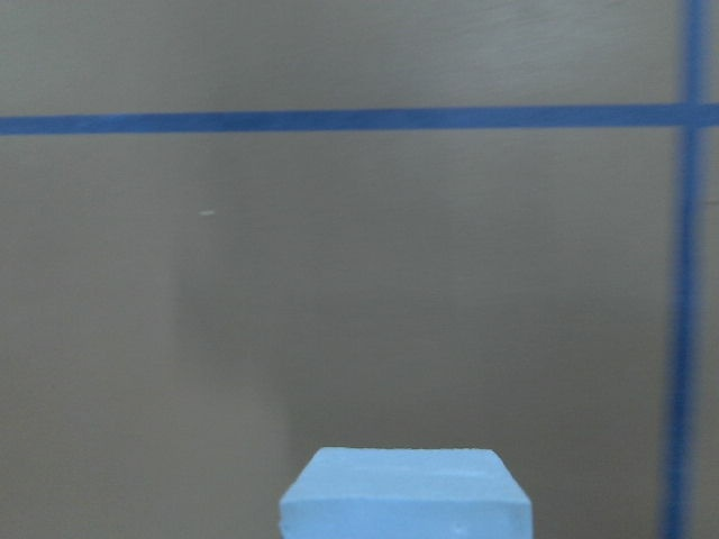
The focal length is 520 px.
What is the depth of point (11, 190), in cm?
26.3
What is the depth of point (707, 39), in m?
0.228
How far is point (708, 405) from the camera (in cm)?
21.2
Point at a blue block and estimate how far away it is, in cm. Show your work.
Pixel: (353, 493)
Edge pixels: (285, 493), (524, 493)
Span in pixels = 524 - 285 = 239 px
Real span ≈ 5.8 cm
Depth = focal length * real span / span in pixels = 520 * 5.8 / 239 = 12.6 cm
